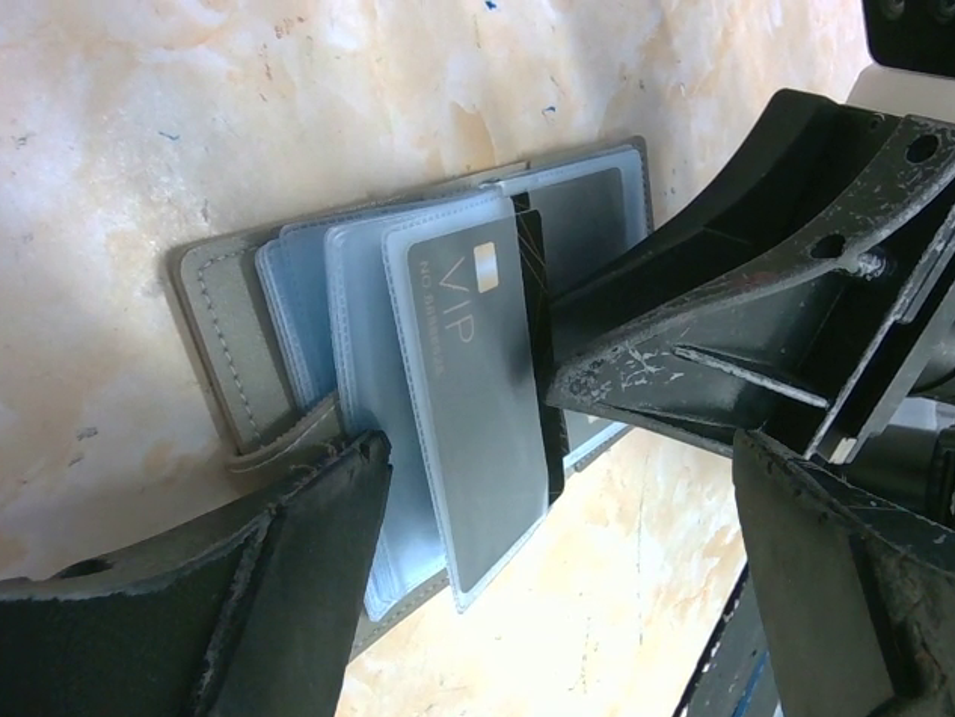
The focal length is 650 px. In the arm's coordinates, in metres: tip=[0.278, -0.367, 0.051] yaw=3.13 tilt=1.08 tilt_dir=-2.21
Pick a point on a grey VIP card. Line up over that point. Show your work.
Grey VIP card: at (486, 452)
Going straight down, the gripper lands at: (492, 435)
Error right in the image ≈ -0.001 m
Error up in the image ≈ -0.004 m
Image right, in the arm's axes = (cos(yaw), sin(yaw)) = (cos(3.13), sin(3.13)) = (-1.000, 0.012)
Image up, in the arm's axes = (-sin(yaw), cos(yaw)) = (-0.012, -1.000)
Move = error right × image right + error up × image up = -0.001 × (-1.000, 0.012) + (-0.004) × (-0.012, -1.000) = (0.001, 0.004) m
Target = tip + move = (0.278, -0.367) + (0.001, 0.004) = (0.279, -0.363) m
Distance to move = √(0.001² + 0.004²) = 0.004 m
Lined up before the move (within 0.02 m)? 0.004 < 0.02, so yes
